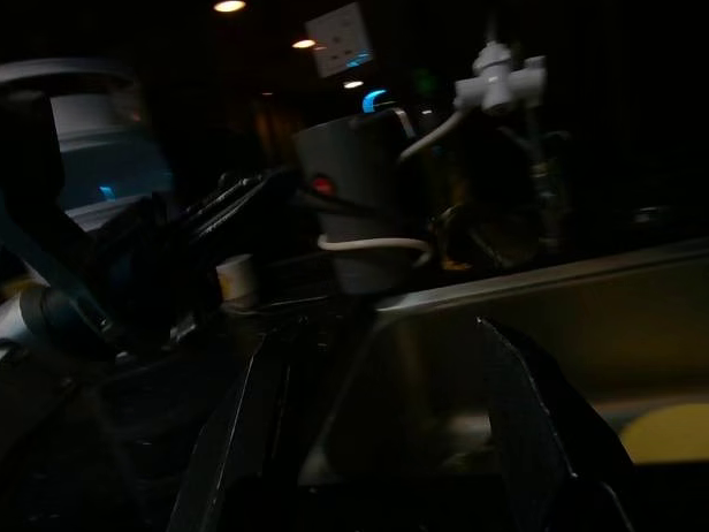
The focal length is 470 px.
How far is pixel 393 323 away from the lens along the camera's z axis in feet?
1.906

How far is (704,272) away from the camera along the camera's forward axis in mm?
505

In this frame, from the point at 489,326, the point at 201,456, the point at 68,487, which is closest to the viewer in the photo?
the point at 201,456

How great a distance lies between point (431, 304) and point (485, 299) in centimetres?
6.8

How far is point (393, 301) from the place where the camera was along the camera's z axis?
620mm

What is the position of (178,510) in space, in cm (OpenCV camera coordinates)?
(-2.5, 3.4, 6.5)

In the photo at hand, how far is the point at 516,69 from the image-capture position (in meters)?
0.438

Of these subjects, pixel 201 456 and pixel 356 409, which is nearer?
pixel 201 456

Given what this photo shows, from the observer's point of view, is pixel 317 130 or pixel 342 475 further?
pixel 317 130

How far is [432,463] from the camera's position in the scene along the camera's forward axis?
1.864ft

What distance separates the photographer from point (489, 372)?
0.100 meters

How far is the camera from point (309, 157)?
619 millimetres

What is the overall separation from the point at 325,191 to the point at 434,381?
0.287 meters

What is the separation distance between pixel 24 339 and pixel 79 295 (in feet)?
0.168

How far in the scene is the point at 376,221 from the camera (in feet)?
2.004

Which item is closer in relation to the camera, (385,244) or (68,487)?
(68,487)

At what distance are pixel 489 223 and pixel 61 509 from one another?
0.535 metres

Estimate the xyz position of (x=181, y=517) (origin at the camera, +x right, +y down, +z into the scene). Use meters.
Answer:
(-0.024, 0.034, 0.064)

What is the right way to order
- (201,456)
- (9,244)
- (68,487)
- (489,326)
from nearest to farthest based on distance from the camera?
(201,456) < (489,326) < (9,244) < (68,487)

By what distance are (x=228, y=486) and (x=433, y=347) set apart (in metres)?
0.554

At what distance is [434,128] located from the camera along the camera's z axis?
568 mm

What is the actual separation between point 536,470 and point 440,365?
0.549 meters

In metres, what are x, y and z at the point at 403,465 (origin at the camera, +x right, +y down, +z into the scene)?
(0.053, 0.219, 0.515)
